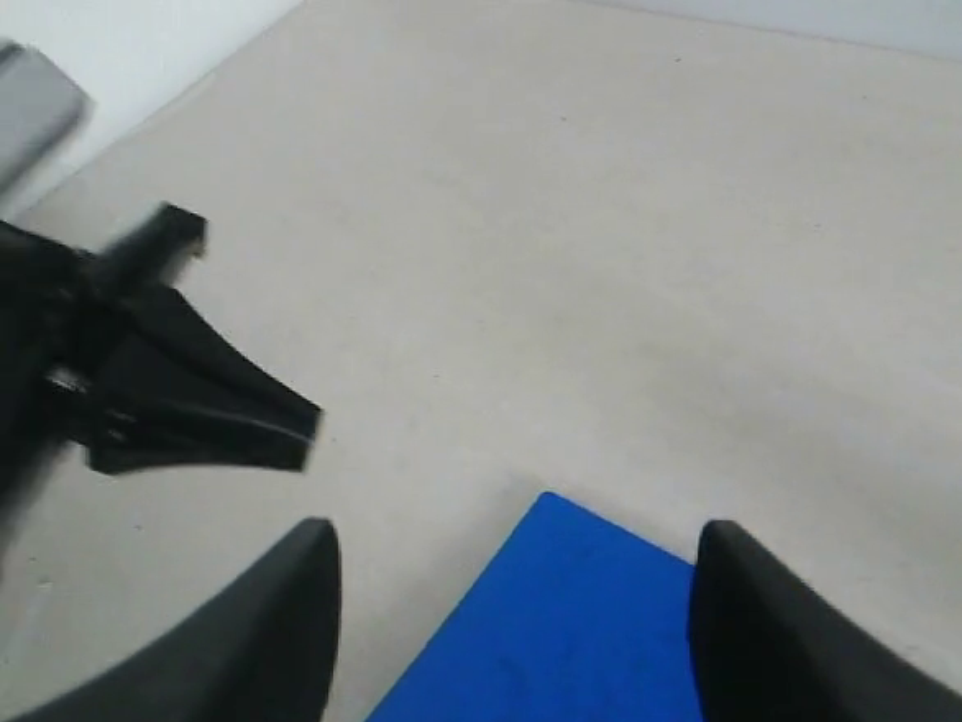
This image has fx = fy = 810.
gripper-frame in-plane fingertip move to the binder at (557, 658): Right 2 cm, down 17 cm.
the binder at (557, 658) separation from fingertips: 25 cm.
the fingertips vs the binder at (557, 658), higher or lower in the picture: Higher.
